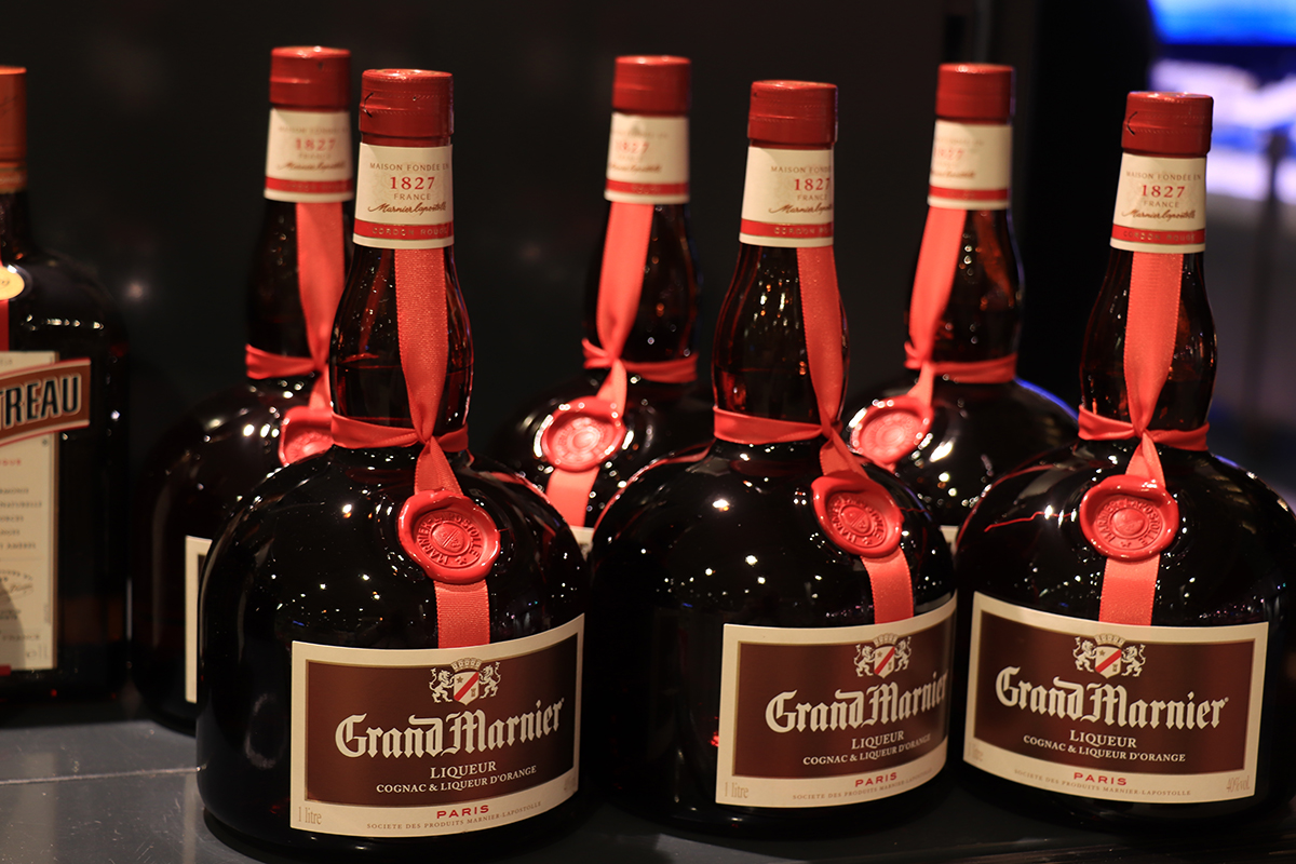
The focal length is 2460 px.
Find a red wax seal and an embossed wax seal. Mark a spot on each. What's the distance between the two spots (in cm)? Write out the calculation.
Red wax seal: at (1129, 517), depth ≈ 98.8 cm
Embossed wax seal: at (448, 537), depth ≈ 93.5 cm
Difference in the image plane ≈ 26.9 cm
Depth difference = 98.8 - 93.5 = 5.3 cm
Distance = sqrt(difference in the image plane^2 + depth difference^2) = sqrt(26.9^2 + 5.3^2) = 27.4 cm
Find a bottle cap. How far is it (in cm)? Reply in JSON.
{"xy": [407, 104], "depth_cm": 91.8}
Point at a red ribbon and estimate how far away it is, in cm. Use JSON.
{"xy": [829, 413], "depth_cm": 97.5}
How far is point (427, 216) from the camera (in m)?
0.930
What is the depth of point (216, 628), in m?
0.950
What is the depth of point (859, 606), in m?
0.957
